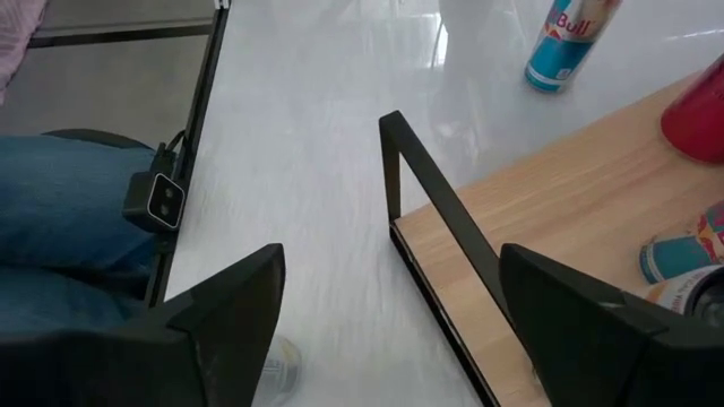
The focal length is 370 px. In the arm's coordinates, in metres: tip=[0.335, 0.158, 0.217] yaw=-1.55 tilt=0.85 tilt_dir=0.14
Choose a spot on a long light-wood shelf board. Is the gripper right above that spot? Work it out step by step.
Long light-wood shelf board: pixel (582, 201)
Spot straight below the gripper: (409, 349)
Error right in the picture ≈ 0.142 m
Error up in the picture ≈ 0.101 m
Picture right, in the arm's axes = (cos(yaw), sin(yaw)) = (cos(-1.55), sin(-1.55)) = (0.021, -1.000)
Picture up, in the arm's axes = (-sin(yaw), cos(yaw)) = (1.000, 0.021)
Move = error right × picture right + error up × picture up = 0.142 × (0.021, -1.000) + 0.101 × (1.000, 0.021) = (0.104, -0.140) m
Goal = tip + move = (0.335, 0.158) + (0.104, -0.140) = (0.439, 0.018) m
Distance to move = √(0.104² + (-0.140)²) = 0.174 m
Lined up (within 0.02 m)? 0.174 ≥ 0.02, so no
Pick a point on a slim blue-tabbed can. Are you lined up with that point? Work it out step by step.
Slim blue-tabbed can: pixel (579, 17)
Spot straight below the gripper: (409, 349)
Error right in the picture ≈ 0.164 m
Error up in the picture ≈ 0.257 m
Picture right, in the arm's axes = (cos(yaw), sin(yaw)) = (cos(-1.55), sin(-1.55)) = (0.021, -1.000)
Picture up, in the arm's axes = (-sin(yaw), cos(yaw)) = (1.000, 0.021)
Move = error right × picture right + error up × picture up = 0.164 × (0.021, -1.000) + 0.257 × (1.000, 0.021) = (0.260, -0.159) m
Goal = tip + move = (0.335, 0.158) + (0.260, -0.159) = (0.595, -0.001) m
Distance to move = √(0.260² + (-0.159)²) = 0.305 m
Lined up (within 0.02 m)? 0.305 ≥ 0.02, so no
